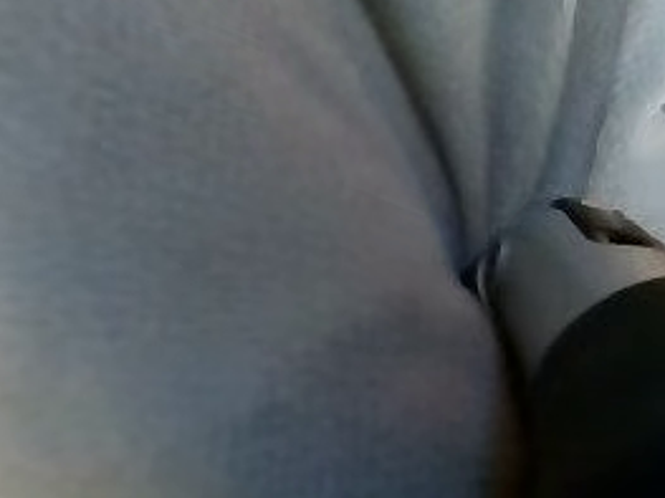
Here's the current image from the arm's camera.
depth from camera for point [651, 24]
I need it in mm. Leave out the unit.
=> 103
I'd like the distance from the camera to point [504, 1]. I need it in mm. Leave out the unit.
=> 89
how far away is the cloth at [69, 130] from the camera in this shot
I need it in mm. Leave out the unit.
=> 64
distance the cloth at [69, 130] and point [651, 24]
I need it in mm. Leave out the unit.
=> 77
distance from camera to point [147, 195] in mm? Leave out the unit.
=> 65
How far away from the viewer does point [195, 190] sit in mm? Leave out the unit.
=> 67
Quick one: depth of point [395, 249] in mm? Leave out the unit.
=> 76
